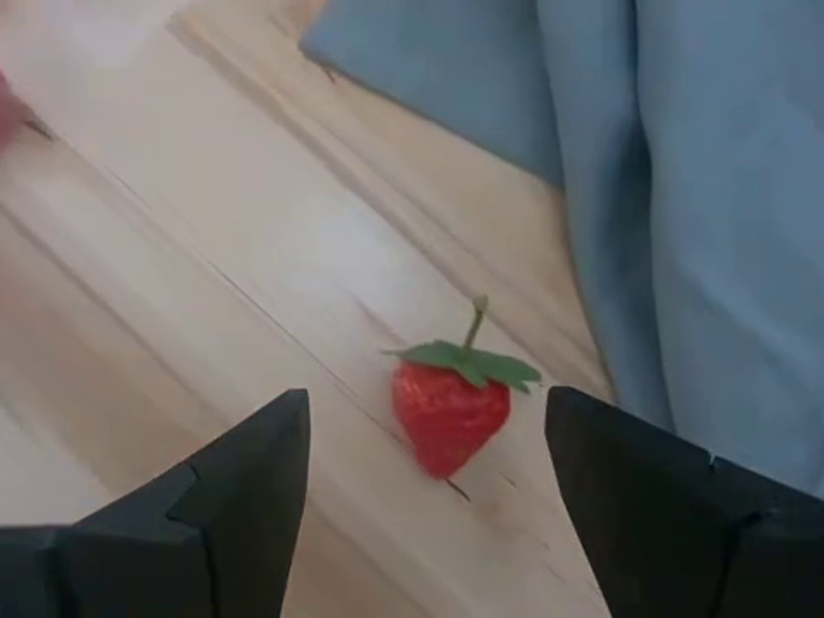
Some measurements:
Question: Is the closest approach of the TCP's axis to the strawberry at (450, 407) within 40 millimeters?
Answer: Yep

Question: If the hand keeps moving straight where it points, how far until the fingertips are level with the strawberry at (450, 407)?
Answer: 2.7 centimeters

